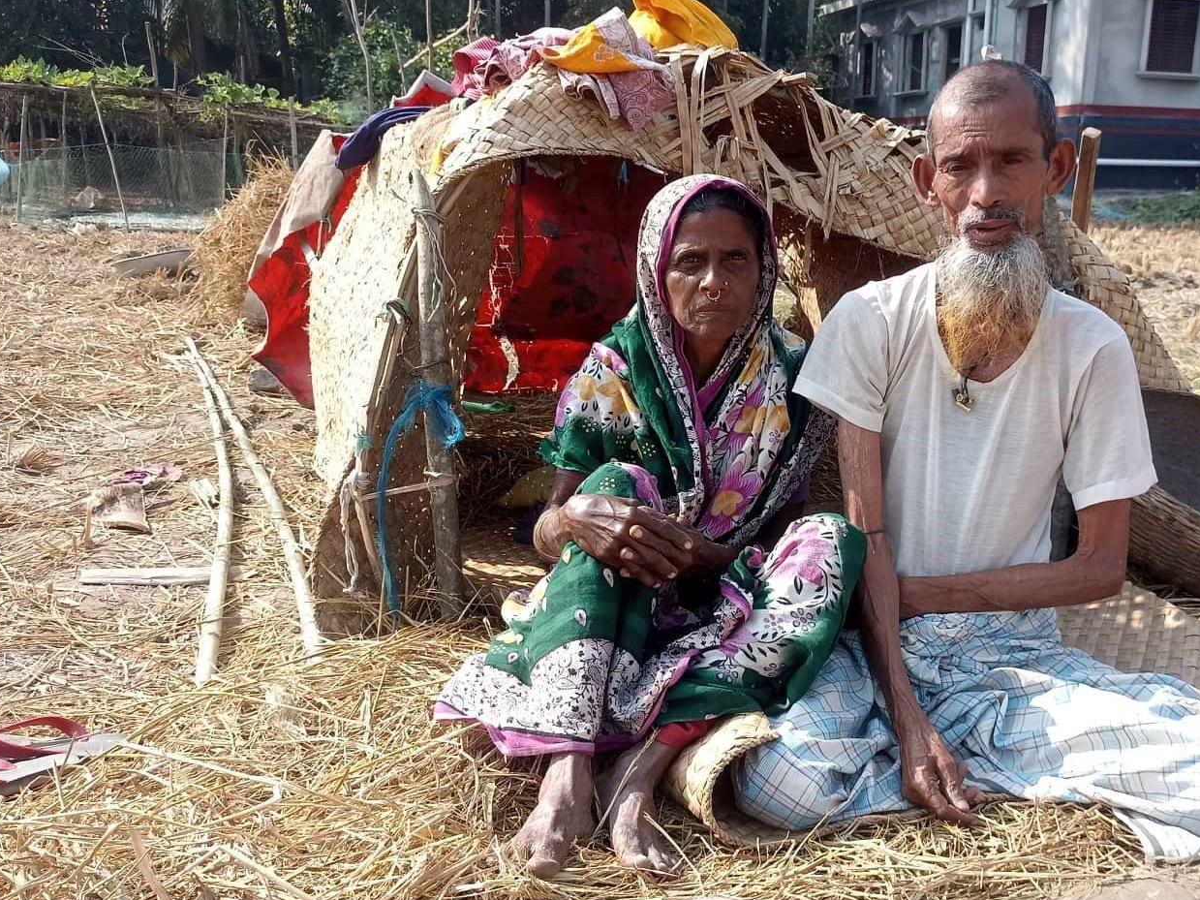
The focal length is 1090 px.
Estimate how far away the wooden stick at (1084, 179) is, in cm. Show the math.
Edges: (1091, 127), (1078, 227)
True span ≈ 37.8 cm
Apparent span = √((1091 - 1078)² + (227 - 127)²) = 101 px
Depth = focal length × true span / apparent span = 1090 × 37.8 / 101 = 407.9 cm
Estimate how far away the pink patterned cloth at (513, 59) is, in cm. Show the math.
Edges: (452, 91), (572, 31)
True span ≈ 40.7 cm
Apparent span = √((572 - 452)² + (91 - 31)²) = 134 px
Depth = focal length × true span / apparent span = 1090 × 40.7 / 134 = 331.1 cm
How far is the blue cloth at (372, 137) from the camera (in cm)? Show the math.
Edges: (342, 172), (420, 106)
True span ≈ 38.1 cm
Apparent span = √((420 - 342)² + (172 - 106)²) = 102 px
Depth = focal length × true span / apparent span = 1090 × 38.1 / 102 = 407.1 cm
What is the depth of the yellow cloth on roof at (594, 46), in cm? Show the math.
Edges: (542, 51), (650, 67)
True span ≈ 28.5 cm
Apparent span = √((650 - 542)² + (67 - 51)²) = 109 px
Depth = focal length × true span / apparent span = 1090 × 28.5 / 109 = 285.0 cm
